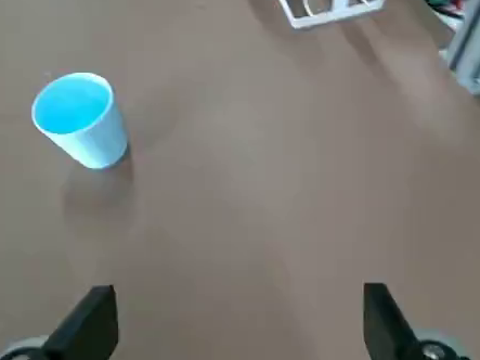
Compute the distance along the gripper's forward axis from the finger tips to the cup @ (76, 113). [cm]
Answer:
approx. 29.8 cm
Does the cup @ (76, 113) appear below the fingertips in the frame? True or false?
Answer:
false
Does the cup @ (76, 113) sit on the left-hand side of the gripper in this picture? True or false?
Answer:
true
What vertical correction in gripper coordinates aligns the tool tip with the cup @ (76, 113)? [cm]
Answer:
up: 4.8 cm
